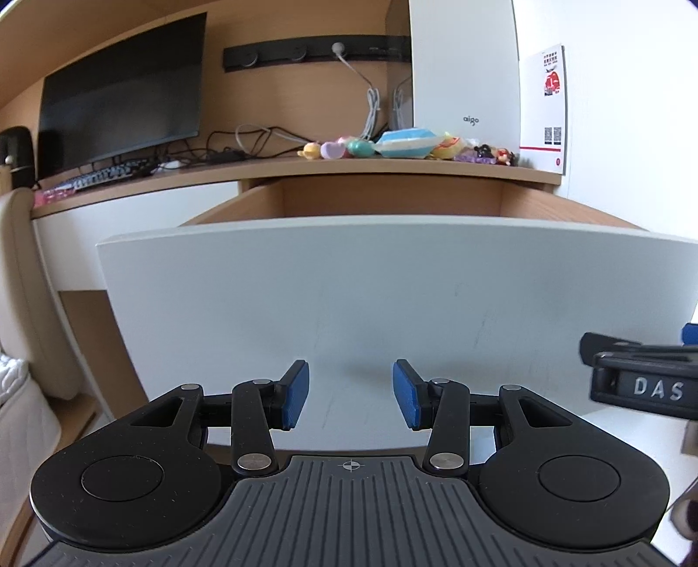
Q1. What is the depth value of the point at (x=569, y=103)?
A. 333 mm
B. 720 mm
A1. A

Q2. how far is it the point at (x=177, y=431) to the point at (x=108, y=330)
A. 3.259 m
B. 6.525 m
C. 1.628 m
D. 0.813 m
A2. D

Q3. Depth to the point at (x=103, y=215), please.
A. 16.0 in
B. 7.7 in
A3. A

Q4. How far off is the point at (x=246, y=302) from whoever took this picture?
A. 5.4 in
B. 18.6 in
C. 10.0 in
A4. A

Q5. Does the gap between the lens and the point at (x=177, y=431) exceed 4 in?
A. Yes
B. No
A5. B

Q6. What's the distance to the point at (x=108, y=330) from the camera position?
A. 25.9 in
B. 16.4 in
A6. A

